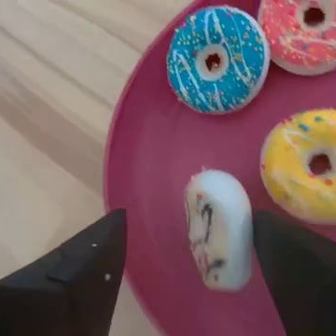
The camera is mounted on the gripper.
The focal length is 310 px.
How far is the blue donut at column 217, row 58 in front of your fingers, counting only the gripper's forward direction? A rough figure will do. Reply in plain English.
That'd be 6 centimeters.
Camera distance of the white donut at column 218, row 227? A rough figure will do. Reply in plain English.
Its depth is about 11 centimeters.
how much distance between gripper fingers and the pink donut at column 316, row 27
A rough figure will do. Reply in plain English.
The fingertips are 10 centimeters from the pink donut at column 316, row 27.
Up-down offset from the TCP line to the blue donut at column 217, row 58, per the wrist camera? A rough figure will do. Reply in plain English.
You need 5 centimeters up.
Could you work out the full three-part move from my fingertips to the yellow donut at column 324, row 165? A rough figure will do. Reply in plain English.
Travel 6 centimeters to the right, 1 centimeter up and 2 centimeters forward.
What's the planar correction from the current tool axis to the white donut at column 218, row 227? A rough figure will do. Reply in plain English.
Needs 1 centimeter to the right and 0 centimeters down to point at the white donut at column 218, row 227.
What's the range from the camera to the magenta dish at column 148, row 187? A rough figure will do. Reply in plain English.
16 centimeters.
